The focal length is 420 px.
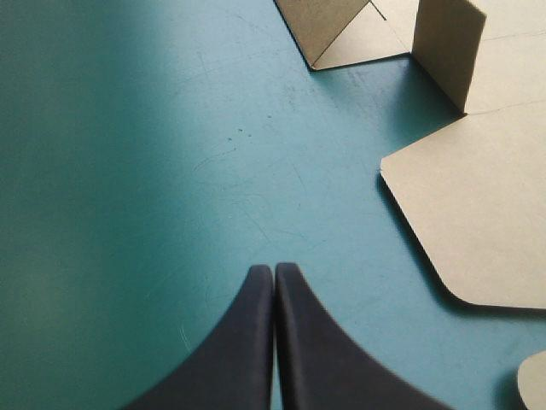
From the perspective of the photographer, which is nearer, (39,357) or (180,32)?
(39,357)

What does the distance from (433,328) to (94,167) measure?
0.264 meters

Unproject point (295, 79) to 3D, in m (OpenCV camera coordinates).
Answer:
(0.025, -0.100, 0.401)

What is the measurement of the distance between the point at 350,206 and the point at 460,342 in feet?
0.357

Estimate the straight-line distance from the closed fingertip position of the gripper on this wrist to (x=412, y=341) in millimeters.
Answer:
158

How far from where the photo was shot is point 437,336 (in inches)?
9.63

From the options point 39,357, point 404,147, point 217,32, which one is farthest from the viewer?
point 217,32

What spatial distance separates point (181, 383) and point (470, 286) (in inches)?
9.53

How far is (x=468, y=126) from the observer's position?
1.155ft

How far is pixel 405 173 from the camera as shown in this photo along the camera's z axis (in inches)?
12.64

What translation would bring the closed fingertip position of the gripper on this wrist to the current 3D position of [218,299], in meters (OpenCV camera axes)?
(-0.033, 0.039, 0.139)

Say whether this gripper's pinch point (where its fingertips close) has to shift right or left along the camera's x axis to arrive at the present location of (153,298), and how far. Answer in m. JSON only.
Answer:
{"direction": "left", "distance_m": 0.073}

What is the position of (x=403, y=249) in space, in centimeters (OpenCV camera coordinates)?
(8.8, 4.4, 28.1)

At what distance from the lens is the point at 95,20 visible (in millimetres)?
470

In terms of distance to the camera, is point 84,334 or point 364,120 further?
point 364,120

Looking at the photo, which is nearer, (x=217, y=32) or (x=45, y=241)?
(x=45, y=241)

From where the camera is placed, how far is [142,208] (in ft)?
0.997

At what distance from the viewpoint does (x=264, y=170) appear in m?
0.327

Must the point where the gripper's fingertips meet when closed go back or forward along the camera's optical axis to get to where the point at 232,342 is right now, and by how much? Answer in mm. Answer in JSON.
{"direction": "back", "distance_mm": 42}

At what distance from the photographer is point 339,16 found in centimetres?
39.8

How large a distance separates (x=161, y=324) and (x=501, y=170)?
0.265 m

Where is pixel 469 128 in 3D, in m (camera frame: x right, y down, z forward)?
(0.165, -0.046, 0.351)

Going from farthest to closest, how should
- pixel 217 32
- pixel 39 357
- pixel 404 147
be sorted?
pixel 217 32 > pixel 404 147 > pixel 39 357

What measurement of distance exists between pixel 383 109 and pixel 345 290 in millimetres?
178

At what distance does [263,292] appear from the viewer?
0.098 metres

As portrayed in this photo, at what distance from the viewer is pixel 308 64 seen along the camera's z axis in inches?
16.39
